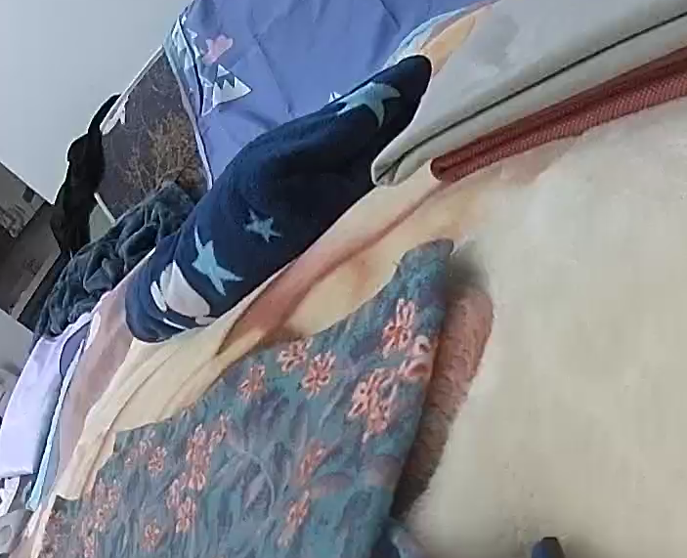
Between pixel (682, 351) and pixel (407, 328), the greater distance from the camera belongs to pixel (407, 328).
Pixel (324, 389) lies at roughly twenty-one centimetres from the camera.
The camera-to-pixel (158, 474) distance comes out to thirty-two centimetres.
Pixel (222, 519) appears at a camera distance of twenty-three centimetres.
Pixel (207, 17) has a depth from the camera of one hundred eighteen centimetres.
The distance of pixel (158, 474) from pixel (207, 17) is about one hundred eleven centimetres.
